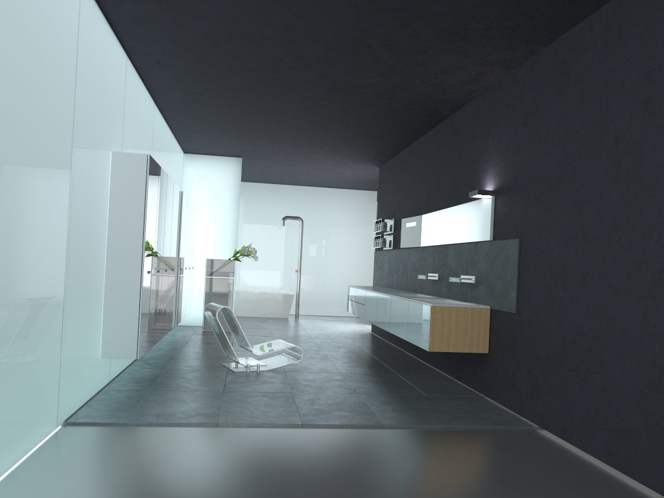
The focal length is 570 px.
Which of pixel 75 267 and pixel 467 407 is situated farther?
pixel 467 407

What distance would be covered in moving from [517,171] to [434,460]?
11.0 ft

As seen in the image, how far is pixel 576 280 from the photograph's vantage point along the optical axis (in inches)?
200

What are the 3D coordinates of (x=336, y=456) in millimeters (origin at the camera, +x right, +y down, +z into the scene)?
(38, 1520, 4476)

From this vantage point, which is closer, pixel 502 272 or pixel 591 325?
pixel 591 325

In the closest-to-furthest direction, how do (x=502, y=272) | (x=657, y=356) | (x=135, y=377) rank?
(x=657, y=356) < (x=502, y=272) < (x=135, y=377)

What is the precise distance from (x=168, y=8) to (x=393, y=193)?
7029 mm

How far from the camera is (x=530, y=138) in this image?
6067mm

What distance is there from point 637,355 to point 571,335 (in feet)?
2.86

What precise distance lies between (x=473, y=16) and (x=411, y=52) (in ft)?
3.39

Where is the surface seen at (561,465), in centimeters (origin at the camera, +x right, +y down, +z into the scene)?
(181, 161, 453)

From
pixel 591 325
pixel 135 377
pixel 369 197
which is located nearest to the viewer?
pixel 591 325

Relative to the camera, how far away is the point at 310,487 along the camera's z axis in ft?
12.6

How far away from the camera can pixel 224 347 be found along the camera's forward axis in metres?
7.94

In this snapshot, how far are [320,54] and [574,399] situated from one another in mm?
4355

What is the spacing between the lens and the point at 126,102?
6733mm

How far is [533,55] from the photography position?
6.06 meters

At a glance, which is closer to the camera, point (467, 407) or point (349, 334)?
point (467, 407)

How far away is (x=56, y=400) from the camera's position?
475 cm

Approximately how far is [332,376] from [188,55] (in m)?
4.36

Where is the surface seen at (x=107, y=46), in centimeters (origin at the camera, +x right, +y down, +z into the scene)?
(-225, -216, 577)

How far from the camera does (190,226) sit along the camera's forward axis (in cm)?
1084

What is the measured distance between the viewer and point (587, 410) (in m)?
4.83
